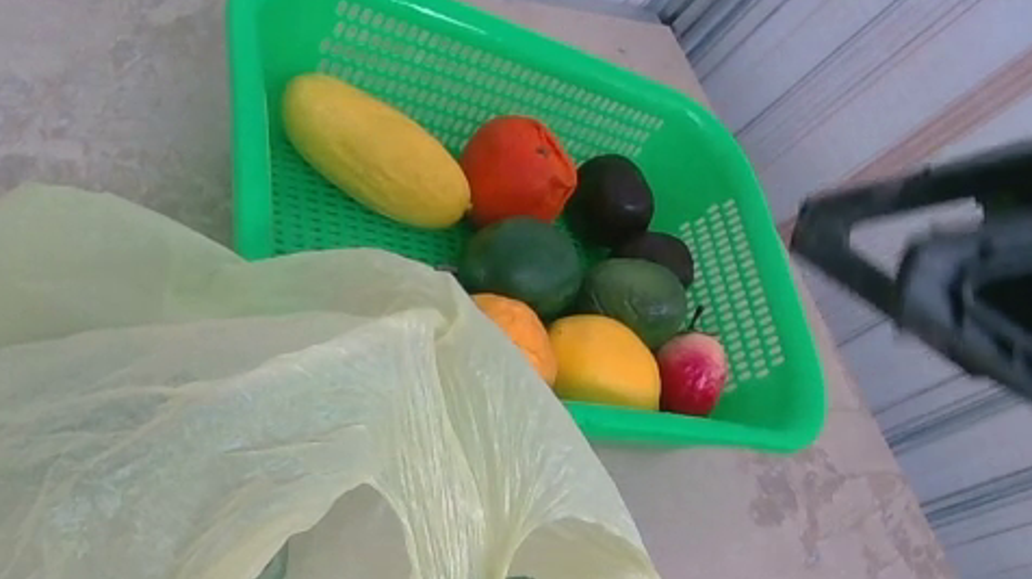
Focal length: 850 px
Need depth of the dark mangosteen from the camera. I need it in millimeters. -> In camera coordinates, the dark mangosteen has a depth of 572 mm.
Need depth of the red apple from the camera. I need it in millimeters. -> In camera coordinates, the red apple has a depth of 539 mm.
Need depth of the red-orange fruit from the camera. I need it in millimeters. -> In camera coordinates, the red-orange fruit has a depth of 512 mm.
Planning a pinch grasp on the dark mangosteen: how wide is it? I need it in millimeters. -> The width of the dark mangosteen is 56 mm.
